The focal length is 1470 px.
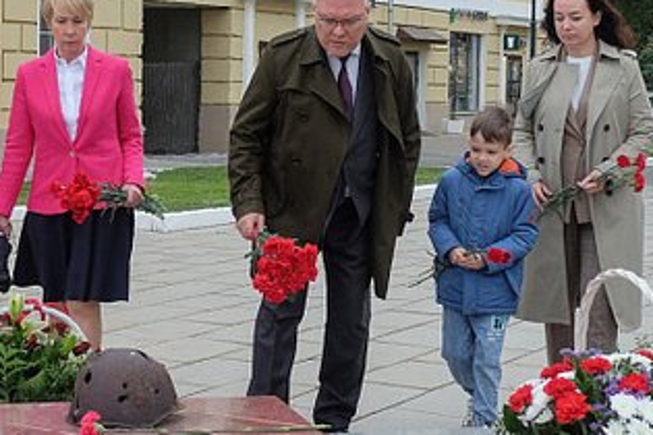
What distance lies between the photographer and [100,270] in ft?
19.9

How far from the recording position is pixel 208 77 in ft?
88.9

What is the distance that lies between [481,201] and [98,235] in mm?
1575

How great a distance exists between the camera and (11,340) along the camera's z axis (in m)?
5.11

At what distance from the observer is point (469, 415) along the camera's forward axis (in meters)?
5.93

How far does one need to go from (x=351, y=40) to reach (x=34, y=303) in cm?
148

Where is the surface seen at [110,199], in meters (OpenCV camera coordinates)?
(-0.88, -0.07, 5.97)

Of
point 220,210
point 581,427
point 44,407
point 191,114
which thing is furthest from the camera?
point 191,114

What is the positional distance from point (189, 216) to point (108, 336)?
618 centimetres

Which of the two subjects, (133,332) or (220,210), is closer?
(133,332)

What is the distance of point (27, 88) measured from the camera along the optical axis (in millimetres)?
6117

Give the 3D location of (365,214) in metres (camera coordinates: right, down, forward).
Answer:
(0.15, -0.01, 5.48)

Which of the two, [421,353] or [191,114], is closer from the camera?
[421,353]

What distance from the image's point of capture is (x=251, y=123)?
5436 millimetres

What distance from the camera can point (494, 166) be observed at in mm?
5858

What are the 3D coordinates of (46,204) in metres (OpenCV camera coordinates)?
(-1.15, -0.06, 6.04)

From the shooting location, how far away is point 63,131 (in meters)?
6.10

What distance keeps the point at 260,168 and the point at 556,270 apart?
4.29ft

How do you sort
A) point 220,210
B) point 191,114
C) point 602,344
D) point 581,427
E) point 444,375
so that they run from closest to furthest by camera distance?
point 581,427, point 602,344, point 444,375, point 220,210, point 191,114

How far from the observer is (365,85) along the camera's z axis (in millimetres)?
5497

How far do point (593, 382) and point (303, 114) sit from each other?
6.33 feet

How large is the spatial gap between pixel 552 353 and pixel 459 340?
1.65 ft
